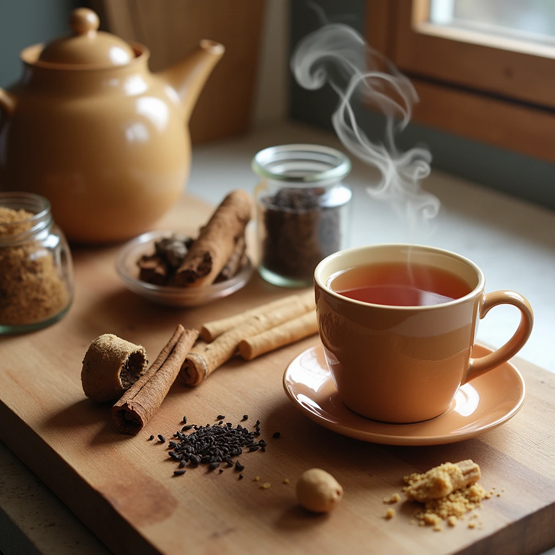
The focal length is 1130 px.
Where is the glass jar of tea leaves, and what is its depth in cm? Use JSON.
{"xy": [299, 210], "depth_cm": 84.2}
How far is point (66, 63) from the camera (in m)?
0.89
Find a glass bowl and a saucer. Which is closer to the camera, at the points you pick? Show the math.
Glass bowl: at (167, 292), depth ≈ 81.4 cm
Saucer: at (443, 428), depth ≈ 64.9 cm
Comparison: 64.9 < 81.4
Closer: saucer
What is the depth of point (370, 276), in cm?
70.0
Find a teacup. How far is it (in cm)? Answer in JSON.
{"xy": [407, 337], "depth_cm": 62.6}
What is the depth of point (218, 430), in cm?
67.5
